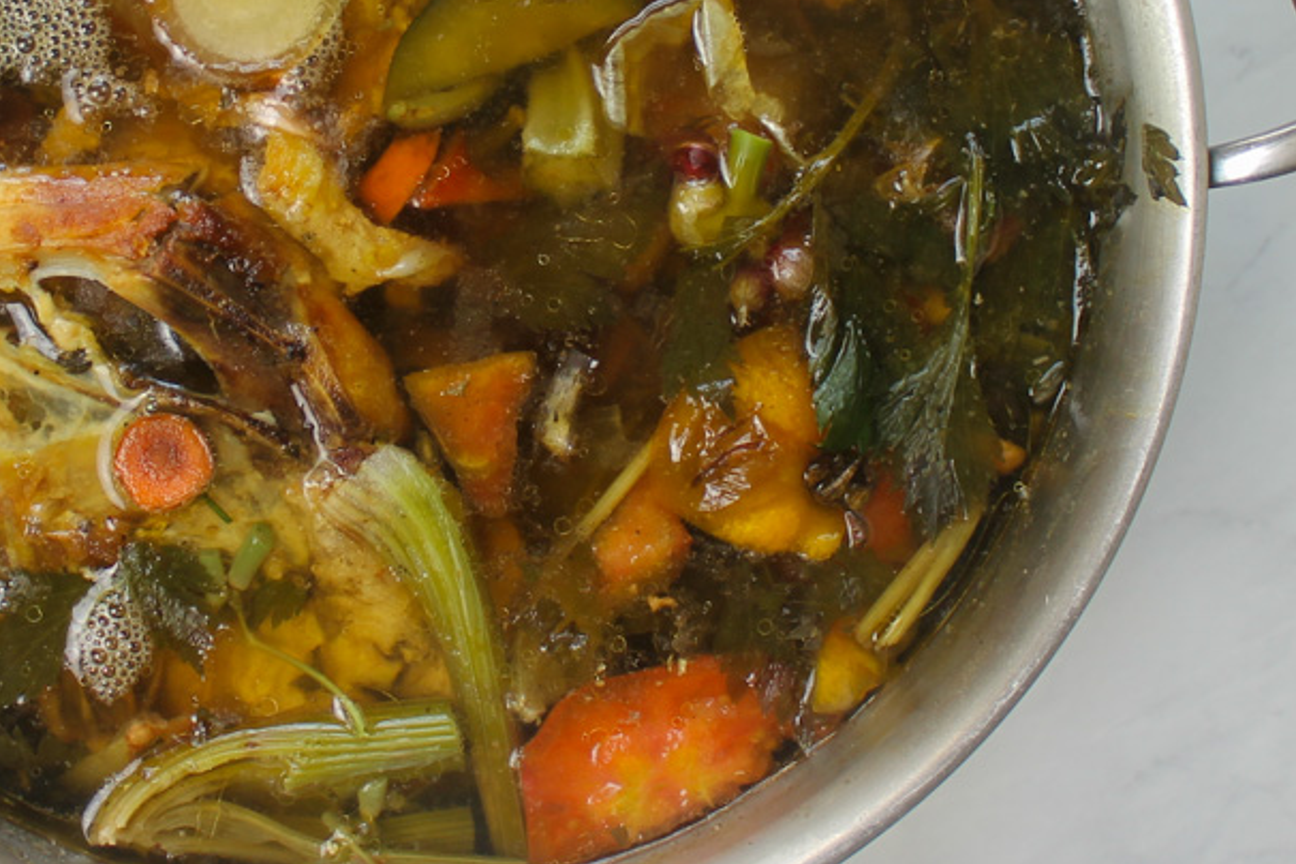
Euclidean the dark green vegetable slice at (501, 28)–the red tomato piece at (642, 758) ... 14.2 centimetres.
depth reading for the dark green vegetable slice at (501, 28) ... 36.3 centimetres.
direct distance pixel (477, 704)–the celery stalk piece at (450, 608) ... 2.0 centimetres.
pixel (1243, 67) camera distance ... 46.6 centimetres.
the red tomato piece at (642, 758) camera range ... 38.0 centimetres.
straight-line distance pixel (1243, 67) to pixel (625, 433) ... 19.6 centimetres.
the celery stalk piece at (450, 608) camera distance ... 37.0 centimetres.
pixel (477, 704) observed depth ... 37.5 centimetres.
